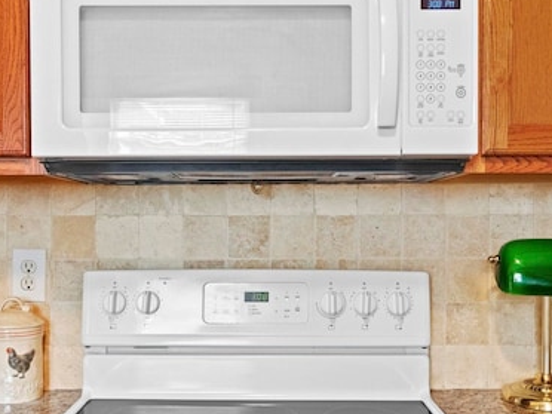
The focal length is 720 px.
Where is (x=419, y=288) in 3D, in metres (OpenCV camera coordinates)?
(0.32, 0.18, 1.59)

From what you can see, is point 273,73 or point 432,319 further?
point 432,319

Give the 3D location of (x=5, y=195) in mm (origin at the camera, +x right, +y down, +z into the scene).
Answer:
(-628, -27, 1656)

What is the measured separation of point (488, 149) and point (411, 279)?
38 centimetres

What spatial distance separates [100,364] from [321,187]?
0.64 meters

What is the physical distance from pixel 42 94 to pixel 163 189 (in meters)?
0.42

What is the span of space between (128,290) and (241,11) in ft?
2.14

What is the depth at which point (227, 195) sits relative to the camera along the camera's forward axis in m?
1.66

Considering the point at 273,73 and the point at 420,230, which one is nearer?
the point at 273,73

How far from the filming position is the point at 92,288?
1.58m

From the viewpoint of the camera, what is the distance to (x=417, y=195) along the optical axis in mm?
1658

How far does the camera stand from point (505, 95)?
133 centimetres

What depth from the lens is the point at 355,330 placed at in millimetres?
1566

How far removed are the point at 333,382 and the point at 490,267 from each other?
0.45m

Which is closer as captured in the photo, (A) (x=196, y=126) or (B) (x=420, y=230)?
(A) (x=196, y=126)

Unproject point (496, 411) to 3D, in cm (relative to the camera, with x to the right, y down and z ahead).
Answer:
(46, 42, 147)

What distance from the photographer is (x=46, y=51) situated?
131 cm

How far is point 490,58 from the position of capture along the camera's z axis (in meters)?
1.33

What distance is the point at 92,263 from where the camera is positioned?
1649 millimetres

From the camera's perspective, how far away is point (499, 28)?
1.33m

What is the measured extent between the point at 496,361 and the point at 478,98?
25.7 inches
